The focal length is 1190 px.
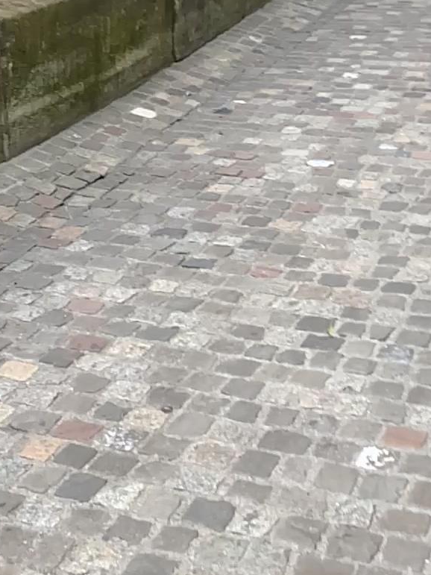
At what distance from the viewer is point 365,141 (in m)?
4.84

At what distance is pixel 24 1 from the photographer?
4.36 metres

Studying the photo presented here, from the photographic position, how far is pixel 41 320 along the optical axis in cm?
328

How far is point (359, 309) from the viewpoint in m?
3.35

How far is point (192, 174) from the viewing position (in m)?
4.43

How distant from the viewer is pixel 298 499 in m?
2.51

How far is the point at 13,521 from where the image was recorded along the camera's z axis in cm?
244

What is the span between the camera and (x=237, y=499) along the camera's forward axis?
2508 millimetres

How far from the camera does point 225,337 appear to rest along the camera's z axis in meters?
3.20
